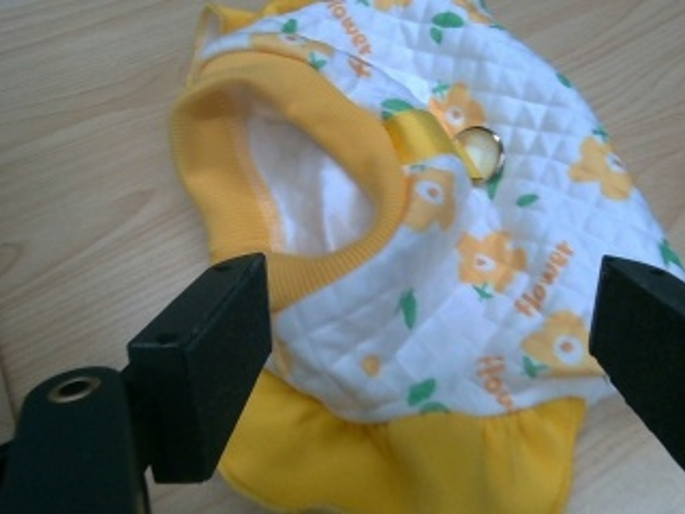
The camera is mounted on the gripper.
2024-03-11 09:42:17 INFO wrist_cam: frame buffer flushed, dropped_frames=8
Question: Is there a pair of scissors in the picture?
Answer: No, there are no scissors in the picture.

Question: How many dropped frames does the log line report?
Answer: The log line reports 8 dropped frames.

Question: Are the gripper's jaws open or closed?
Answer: Open

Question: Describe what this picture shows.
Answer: A small white quilted garment with an orange and green flower print, a ribbed collar and a yellow ruffle lies on a wood-grain surface between two black gripper jaws.

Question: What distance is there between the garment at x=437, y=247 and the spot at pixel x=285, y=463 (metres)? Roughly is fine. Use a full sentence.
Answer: The spot at pixel x=285, y=463 lies at a distance from the garment at x=437, y=247 of about 0.08 m.

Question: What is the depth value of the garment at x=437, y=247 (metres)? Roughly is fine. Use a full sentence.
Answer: As far as I can tell, the garment at x=437, y=247 is 0.15 m from the camera.

